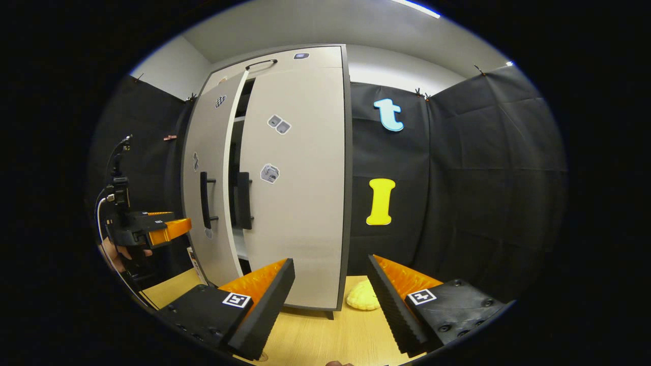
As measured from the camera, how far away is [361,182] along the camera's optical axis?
3.141ft

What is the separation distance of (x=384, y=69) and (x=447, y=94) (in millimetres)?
634

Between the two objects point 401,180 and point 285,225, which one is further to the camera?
point 401,180

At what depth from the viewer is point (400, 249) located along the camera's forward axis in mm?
982

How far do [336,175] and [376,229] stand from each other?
2.544 feet

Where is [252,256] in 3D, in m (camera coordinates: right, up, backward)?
(-0.197, -0.210, -0.361)

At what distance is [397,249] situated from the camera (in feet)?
3.222

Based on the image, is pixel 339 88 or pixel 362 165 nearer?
pixel 339 88

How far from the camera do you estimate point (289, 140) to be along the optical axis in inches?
13.45

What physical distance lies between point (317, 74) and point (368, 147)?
68.5cm

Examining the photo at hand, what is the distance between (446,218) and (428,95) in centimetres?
114.9

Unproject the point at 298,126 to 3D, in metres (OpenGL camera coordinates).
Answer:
(-0.065, 0.154, -0.339)

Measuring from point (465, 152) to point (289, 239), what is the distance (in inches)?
39.01

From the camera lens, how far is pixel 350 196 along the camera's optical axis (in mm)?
344

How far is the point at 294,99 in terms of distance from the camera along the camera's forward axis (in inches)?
13.27

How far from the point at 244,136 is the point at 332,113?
22.0 centimetres

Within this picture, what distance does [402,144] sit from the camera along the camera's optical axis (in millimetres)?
957

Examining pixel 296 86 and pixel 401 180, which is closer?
pixel 296 86

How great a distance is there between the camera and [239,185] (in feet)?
1.074

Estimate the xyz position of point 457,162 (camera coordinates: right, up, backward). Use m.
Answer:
(0.765, 0.159, -0.717)

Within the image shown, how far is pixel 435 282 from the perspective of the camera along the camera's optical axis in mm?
72
